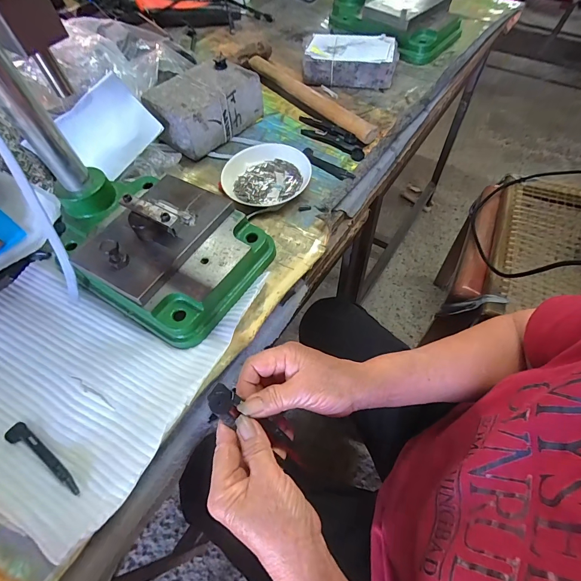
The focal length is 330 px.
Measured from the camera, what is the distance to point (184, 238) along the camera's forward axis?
359 mm

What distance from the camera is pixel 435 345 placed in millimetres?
317

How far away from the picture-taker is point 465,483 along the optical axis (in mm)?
232

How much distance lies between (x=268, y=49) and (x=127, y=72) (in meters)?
0.270

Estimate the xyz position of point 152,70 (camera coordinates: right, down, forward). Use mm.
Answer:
(-193, -309, 497)

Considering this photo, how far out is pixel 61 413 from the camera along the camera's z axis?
0.308 meters

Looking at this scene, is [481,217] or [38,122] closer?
[38,122]

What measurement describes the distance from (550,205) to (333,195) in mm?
446

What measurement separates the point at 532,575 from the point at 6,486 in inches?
15.08

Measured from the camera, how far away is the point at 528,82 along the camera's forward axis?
1.353 m

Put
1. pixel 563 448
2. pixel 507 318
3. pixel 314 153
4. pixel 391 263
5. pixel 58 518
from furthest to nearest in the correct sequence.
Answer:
pixel 391 263
pixel 314 153
pixel 507 318
pixel 58 518
pixel 563 448

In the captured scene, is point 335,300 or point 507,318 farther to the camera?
point 335,300

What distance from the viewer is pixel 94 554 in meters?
0.264

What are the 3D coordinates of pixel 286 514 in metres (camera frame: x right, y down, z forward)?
(-0.003, 0.150, 0.215)

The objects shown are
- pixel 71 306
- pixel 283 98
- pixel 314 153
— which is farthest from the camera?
pixel 283 98

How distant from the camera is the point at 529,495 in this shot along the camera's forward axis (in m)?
0.194

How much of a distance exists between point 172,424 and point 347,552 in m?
0.241

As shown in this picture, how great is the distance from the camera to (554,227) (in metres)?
0.581

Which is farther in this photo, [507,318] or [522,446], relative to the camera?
[507,318]

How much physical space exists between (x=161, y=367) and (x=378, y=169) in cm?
37.9

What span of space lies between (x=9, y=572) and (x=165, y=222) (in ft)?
1.010

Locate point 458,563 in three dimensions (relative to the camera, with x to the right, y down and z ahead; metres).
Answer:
(0.108, 0.176, 0.200)

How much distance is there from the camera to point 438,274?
3.102 ft
